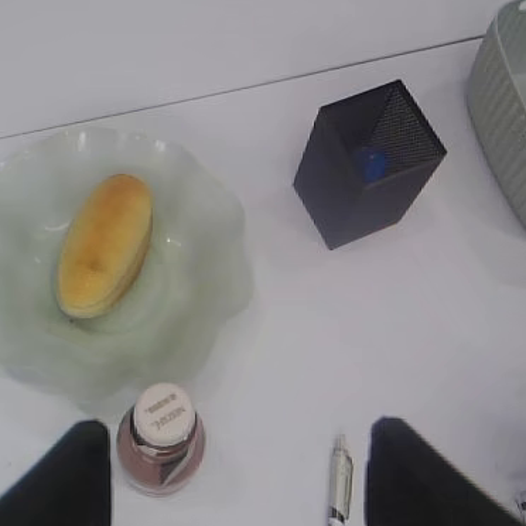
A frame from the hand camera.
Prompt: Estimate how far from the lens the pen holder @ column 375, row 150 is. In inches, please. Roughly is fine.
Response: Looks like 23 inches.

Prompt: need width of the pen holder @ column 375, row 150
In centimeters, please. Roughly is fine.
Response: 12 centimeters wide.

